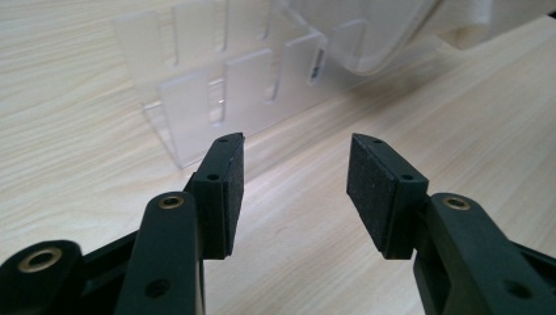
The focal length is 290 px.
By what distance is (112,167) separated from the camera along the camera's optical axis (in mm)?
180

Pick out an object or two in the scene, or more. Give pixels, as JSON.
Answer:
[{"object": "clear plastic rack", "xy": [223, 92]}]

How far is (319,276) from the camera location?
15.3 centimetres

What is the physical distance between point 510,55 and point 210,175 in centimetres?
38.8

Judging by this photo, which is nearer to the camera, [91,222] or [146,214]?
[146,214]

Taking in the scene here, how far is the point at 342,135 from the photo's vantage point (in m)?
0.22

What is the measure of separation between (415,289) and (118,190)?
17.9cm

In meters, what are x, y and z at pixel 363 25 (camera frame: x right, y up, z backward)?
(0.056, 0.087, -0.187)

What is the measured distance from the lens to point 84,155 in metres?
0.18

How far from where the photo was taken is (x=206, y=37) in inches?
7.90

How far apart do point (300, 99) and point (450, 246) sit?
0.16m

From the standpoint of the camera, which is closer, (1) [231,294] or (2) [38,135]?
(1) [231,294]

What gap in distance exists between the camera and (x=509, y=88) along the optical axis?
27.9cm

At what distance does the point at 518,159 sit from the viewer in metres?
0.22

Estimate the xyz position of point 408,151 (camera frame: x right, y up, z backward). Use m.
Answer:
(0.099, 0.005, -0.215)

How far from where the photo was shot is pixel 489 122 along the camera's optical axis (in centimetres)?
24.5

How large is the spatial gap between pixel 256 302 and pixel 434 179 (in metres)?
0.15

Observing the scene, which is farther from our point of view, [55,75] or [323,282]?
[55,75]
